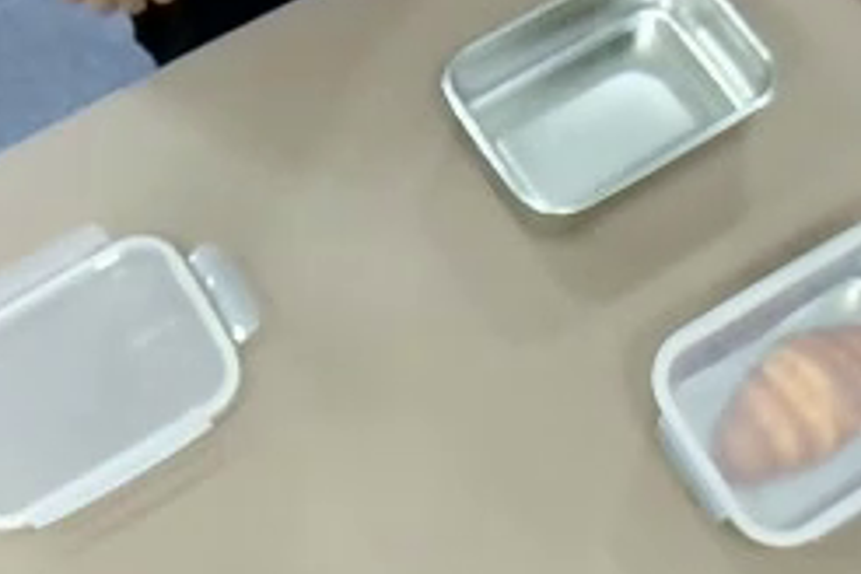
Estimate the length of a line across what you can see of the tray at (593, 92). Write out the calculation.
Actual size: about 18.3 cm
Edges: (484, 152), (735, 13)
Size in the image = sqrt((735 - 484)^2 + (152 - 13)^2) = 287 px
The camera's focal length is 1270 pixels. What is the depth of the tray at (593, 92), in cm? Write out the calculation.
Distance = focal length * actual size / size in the image = 1270 * 18.3 / 287 = 81.0 cm
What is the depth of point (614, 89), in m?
0.800
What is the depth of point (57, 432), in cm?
74.3
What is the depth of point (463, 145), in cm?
79.2
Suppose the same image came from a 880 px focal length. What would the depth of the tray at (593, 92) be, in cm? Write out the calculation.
Distance = focal length * actual size / size in the image = 880 * 18.3 / 287 = 56.1 cm
